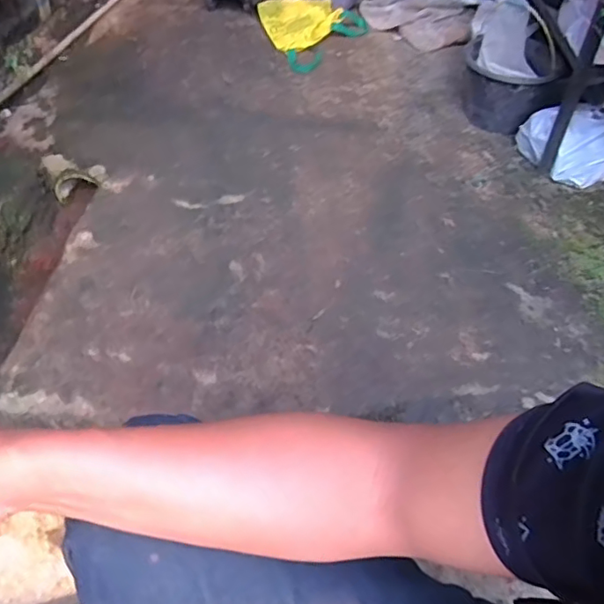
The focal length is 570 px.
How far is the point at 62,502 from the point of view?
349 millimetres

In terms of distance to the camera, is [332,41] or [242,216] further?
[332,41]

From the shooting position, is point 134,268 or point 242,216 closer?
point 134,268

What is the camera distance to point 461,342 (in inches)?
45.67

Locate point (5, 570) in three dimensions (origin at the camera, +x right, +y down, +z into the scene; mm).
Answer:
(-417, 377, 821)

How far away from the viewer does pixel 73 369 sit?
1078mm

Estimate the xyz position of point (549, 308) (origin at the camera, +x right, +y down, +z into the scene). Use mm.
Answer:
(542, 14, 1215)

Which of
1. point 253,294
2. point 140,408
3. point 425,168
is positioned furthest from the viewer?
point 425,168

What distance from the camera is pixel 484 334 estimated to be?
117.8cm

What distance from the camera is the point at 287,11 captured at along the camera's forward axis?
2228 millimetres

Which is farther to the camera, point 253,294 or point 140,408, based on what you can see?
point 253,294

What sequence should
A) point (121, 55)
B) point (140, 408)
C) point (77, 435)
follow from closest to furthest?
point (77, 435) → point (140, 408) → point (121, 55)

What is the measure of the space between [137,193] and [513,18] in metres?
1.113

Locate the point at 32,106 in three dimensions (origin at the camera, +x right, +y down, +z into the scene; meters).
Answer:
(-0.828, -0.600, 1.767)

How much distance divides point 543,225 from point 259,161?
78.3cm

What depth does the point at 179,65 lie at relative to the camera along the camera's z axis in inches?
76.70

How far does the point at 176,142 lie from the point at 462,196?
85.5 centimetres

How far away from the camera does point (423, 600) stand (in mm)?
410

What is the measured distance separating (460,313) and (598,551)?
984 millimetres

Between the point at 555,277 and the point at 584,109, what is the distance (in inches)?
18.56

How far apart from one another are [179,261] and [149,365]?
29.3 centimetres

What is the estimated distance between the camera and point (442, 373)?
3.618 ft

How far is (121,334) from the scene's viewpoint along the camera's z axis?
1.143 m
